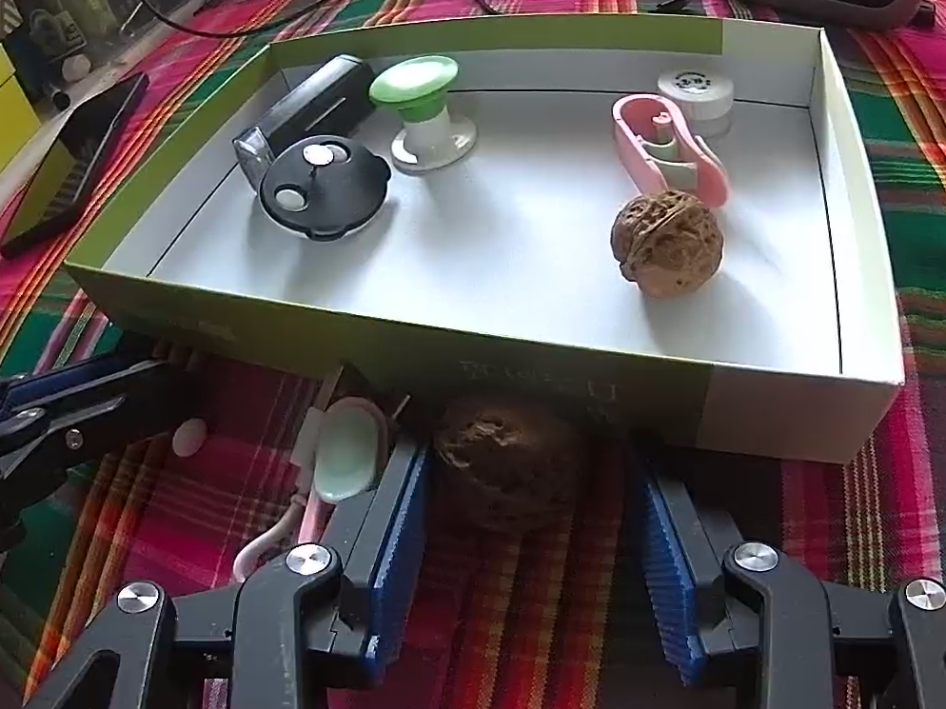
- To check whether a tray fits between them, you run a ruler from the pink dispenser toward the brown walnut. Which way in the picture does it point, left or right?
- left
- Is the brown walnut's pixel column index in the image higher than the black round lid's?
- yes
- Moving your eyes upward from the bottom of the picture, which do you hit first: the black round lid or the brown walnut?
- the brown walnut
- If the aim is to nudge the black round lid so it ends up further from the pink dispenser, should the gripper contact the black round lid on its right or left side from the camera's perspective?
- right
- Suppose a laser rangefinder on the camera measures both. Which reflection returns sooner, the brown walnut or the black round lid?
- the brown walnut
